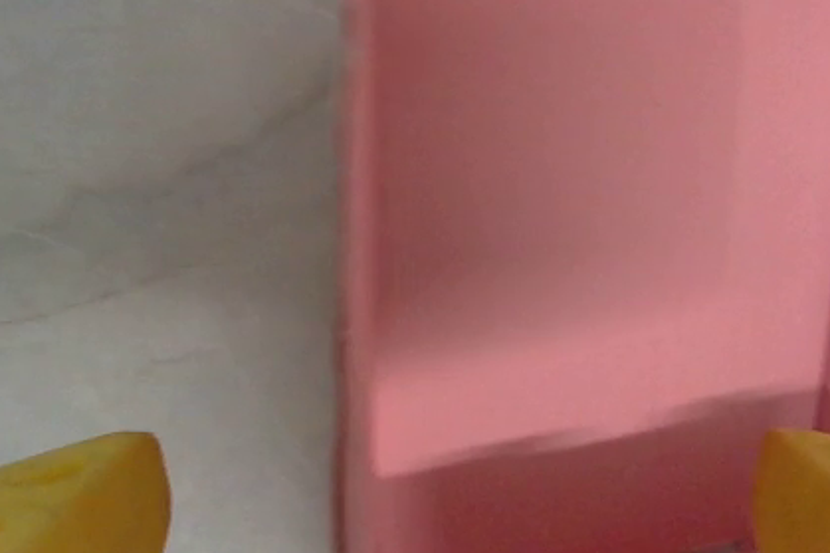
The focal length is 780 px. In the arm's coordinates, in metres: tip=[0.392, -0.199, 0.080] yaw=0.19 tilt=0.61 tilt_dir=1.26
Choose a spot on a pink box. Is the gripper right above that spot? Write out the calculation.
Pink box: pixel (722, 157)
Where the gripper would land: (363, 391)
Error right in the picture ≈ 0.076 m
Error up in the picture ≈ 0.044 m
Picture right, in the arm's axes = (cos(yaw), sin(yaw)) = (cos(0.19), sin(0.19)) = (0.982, 0.189)
Picture up, in the arm's axes = (-sin(yaw), cos(yaw)) = (-0.189, 0.982)
Move = error right × picture right + error up × picture up = 0.076 × (0.982, 0.189) + 0.044 × (-0.189, 0.982) = (0.066, 0.058) m
Goal = tip + move = (0.392, -0.199) + (0.066, 0.058) = (0.458, -0.141) m
Length of the move = √(0.066² + 0.058²) = 0.088 m
Lined up (within 0.02 m)? 0.088 ≥ 0.02, so no
